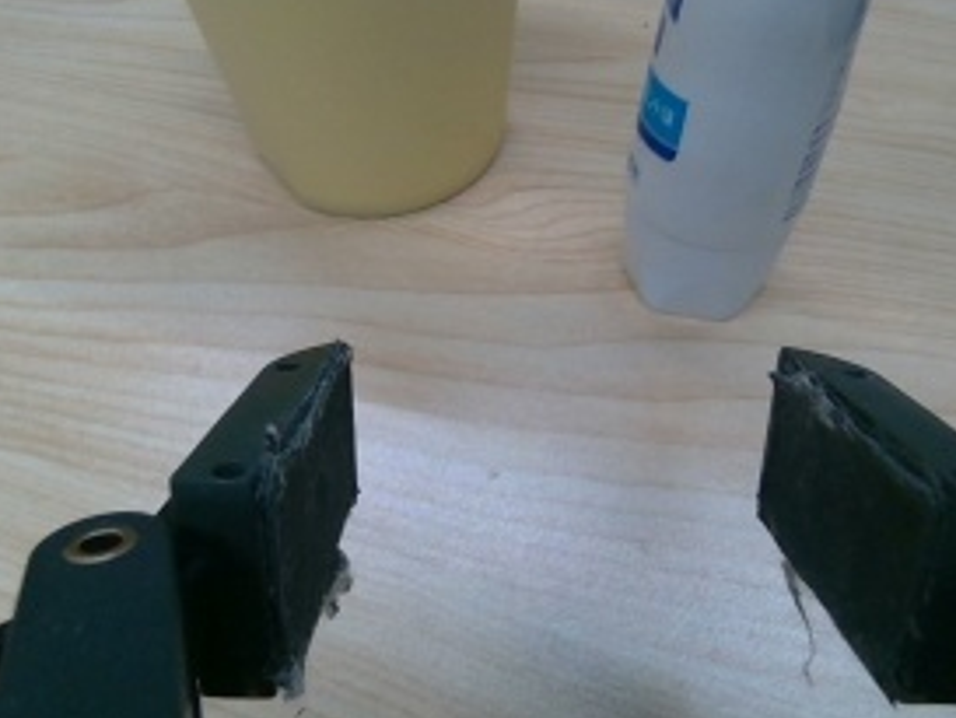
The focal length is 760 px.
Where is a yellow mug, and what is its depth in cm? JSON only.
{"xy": [358, 40], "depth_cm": 15.7}
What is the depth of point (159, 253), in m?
0.198
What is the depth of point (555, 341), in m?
0.177
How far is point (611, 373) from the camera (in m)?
0.171
